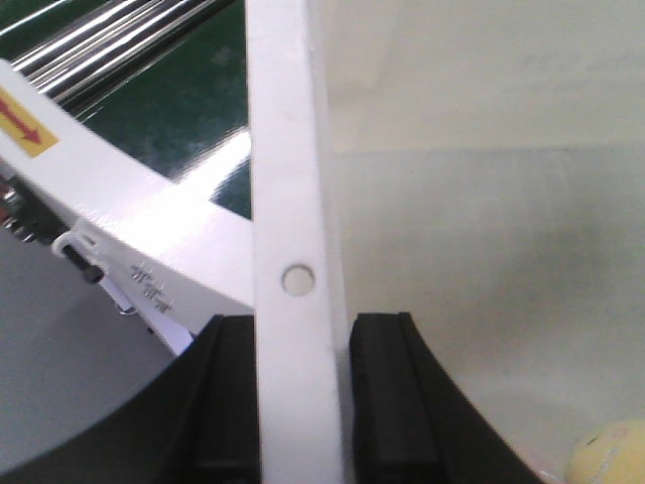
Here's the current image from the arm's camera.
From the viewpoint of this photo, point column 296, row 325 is 8.6 cm away.
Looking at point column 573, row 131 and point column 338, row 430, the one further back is point column 573, row 131.
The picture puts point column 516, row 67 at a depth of 29.2 cm.
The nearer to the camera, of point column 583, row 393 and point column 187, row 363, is point column 187, row 363.
